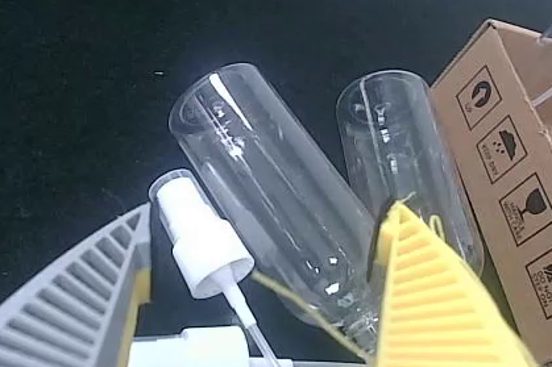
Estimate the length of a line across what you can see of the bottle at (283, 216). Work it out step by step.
Physical size ≈ 4.0 cm
Opposite edges: (246, 245), (339, 173)
Apparent size = √((339 − 246)² + (245 − 173)²) = 118 px
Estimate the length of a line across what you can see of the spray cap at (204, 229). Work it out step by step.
Physical size ≈ 1.8 cm
Opposite edges: (174, 245), (225, 219)
Apparent size = √((225 − 174)² + (245 − 219)²) = 57 px
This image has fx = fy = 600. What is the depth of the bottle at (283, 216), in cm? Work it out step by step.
Depth = focal length × physical size / apparent size = 600 × 4.0 / 118 = 20.3 cm
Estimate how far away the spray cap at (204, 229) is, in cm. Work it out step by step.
Depth = focal length × physical size / apparent size = 600 × 1.8 / 57 = 18.9 cm
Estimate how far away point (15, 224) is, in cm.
19.3
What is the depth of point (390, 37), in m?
0.335
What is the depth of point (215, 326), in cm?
19.4
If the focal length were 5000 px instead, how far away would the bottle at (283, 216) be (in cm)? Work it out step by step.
Depth = focal length × physical size / apparent size = 5000 × 4.0 / 118 = 169.5 cm
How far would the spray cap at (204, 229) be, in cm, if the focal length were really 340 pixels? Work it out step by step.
Depth = focal length × physical size / apparent size = 340 × 1.8 / 57 = 10.7 cm
